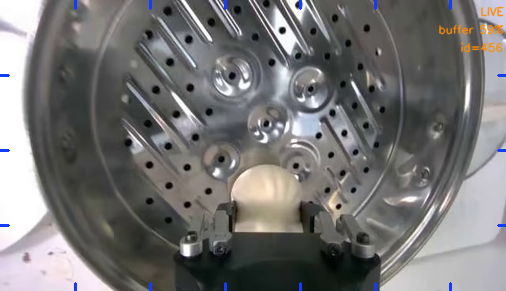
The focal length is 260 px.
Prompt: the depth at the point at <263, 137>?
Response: around 23.4 cm

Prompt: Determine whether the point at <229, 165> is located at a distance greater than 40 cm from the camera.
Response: no

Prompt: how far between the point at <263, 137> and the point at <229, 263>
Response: around 12.3 cm

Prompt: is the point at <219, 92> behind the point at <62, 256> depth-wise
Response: no

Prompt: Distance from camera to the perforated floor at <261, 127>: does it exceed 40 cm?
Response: no

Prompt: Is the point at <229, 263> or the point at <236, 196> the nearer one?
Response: the point at <229, 263>

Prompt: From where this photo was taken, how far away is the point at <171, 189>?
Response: around 23.0 cm

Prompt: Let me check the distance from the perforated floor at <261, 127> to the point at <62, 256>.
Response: around 35.5 cm

